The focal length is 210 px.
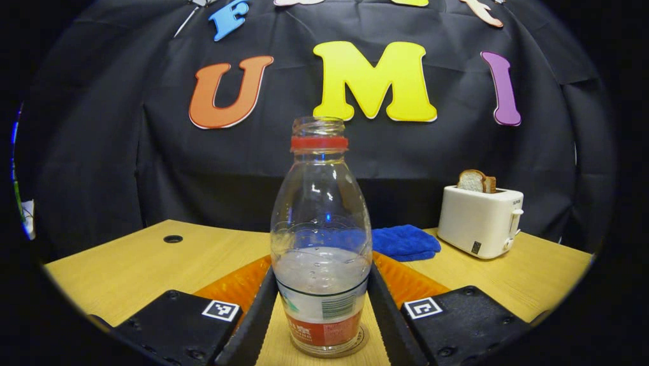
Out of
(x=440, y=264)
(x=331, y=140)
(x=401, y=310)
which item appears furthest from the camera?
(x=440, y=264)

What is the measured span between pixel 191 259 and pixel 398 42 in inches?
32.99

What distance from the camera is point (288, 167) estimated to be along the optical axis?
1.637 feet

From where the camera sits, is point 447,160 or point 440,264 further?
point 447,160

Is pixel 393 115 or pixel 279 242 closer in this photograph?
pixel 279 242

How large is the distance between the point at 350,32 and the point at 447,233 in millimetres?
710

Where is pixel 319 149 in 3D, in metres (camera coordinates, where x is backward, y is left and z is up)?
(-0.100, 0.003, 0.019)

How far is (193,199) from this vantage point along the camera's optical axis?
1.768 ft

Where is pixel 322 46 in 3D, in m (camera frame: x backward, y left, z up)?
(-0.473, 0.007, 0.456)

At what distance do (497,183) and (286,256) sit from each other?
65.1cm

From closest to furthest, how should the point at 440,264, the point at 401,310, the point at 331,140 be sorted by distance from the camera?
1. the point at 401,310
2. the point at 331,140
3. the point at 440,264

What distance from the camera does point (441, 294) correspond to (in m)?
0.07

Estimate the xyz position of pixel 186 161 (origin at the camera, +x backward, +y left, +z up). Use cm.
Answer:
(-51.4, 42.5, 6.5)

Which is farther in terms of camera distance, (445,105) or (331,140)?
(445,105)

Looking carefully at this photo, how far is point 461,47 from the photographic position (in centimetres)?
38.2

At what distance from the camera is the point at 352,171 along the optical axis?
48.1 cm

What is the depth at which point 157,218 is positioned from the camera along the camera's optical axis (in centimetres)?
53.8

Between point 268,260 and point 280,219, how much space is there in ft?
0.16

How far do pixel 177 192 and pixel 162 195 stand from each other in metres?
0.08

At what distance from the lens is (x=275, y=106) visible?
500 millimetres

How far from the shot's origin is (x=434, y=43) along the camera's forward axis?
42.2cm

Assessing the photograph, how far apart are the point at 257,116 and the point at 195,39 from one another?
58.5 centimetres

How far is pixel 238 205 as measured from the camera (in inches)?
20.86
